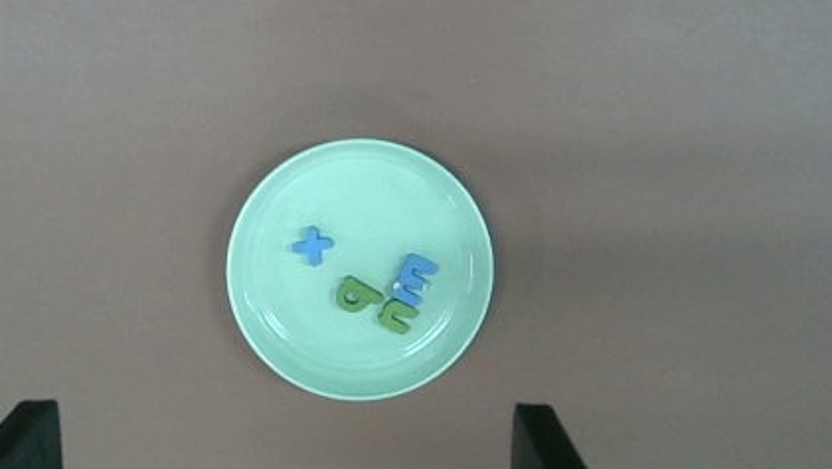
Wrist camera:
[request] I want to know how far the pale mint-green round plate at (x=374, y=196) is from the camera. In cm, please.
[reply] About 59 centimetres from the camera.
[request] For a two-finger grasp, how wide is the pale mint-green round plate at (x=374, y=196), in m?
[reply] About 0.20 metres, judging by the image.
